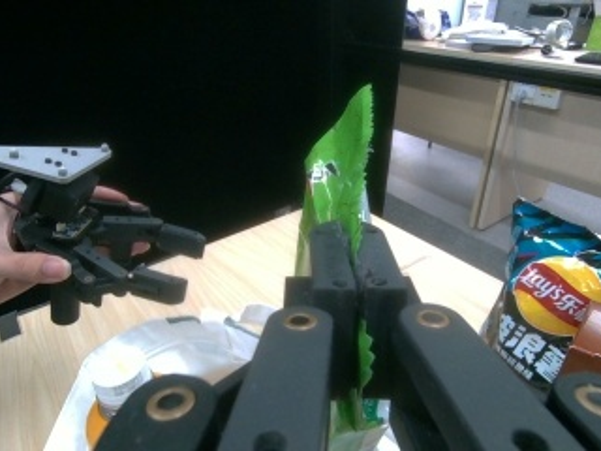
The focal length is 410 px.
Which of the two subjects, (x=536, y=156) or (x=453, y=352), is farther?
(x=536, y=156)

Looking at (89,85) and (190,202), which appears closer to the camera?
(89,85)

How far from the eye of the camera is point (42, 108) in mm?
1080

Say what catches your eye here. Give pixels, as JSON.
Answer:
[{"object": "packet", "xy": [339, 179]}]

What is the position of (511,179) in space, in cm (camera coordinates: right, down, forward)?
(87.4, -19.0, 167.0)

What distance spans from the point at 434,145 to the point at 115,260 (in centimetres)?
257.7

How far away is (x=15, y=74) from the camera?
1.02 m

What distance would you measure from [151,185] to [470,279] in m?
1.07

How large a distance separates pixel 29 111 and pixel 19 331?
2.658 feet

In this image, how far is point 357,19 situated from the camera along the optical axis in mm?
1343

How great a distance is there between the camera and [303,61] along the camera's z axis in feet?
4.77

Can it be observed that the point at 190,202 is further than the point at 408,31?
No

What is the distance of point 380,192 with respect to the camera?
1.56 m

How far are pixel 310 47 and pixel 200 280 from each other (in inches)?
45.16

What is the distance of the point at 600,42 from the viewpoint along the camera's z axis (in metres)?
1.48

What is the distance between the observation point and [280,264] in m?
0.59

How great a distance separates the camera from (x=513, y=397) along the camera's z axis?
0.171 feet

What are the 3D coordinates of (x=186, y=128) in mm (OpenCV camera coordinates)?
(-368, -314, 1330)
